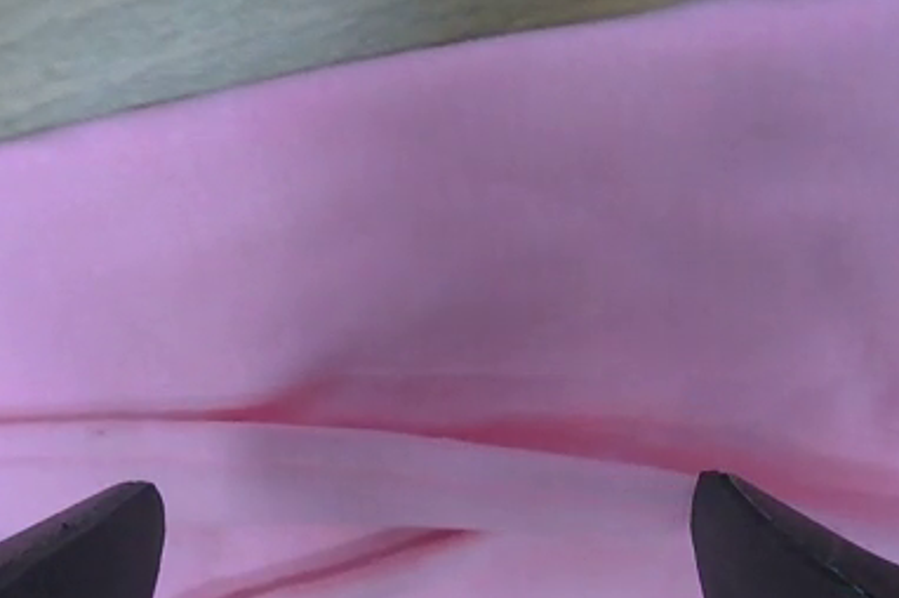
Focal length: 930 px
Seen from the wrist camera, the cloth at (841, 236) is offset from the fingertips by 2.8 inches right.
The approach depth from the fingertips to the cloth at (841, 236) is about 1.5 inches.
